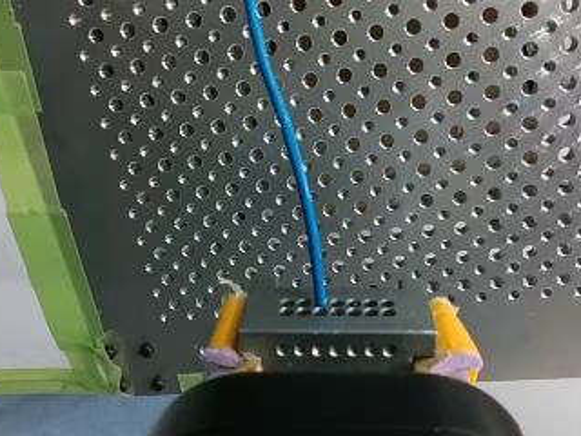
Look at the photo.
Let me know the depth of the point at [57, 164]. Roughly 0.367 m from the viewpoint.
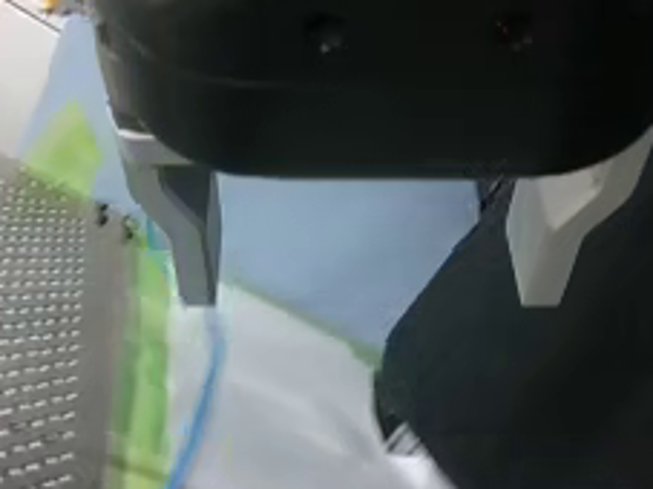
Let me know the depth of the point at [260, 274]. Roughly 1.068 m from the viewpoint.
